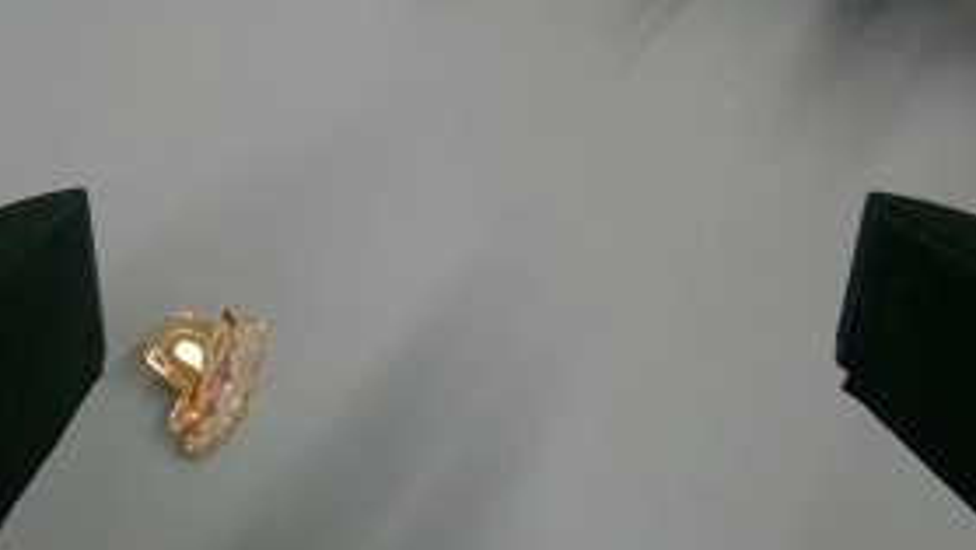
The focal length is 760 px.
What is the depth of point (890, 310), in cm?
7.6
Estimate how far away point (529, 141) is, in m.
0.282
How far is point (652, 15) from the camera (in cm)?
33.9
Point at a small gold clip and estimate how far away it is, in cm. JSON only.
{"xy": [204, 376], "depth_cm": 20.2}
